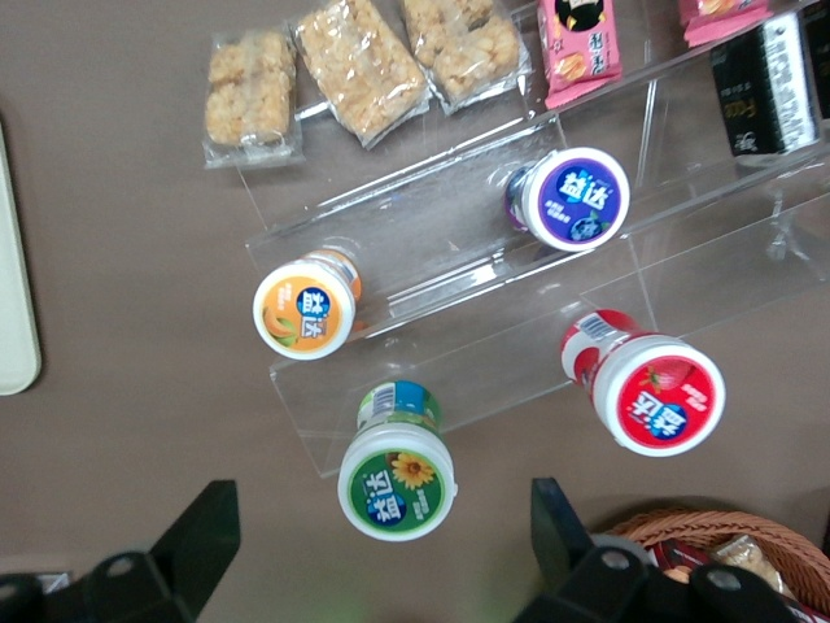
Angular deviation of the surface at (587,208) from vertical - 87°
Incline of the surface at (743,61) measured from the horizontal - 89°
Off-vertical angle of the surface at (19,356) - 86°
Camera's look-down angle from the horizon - 78°
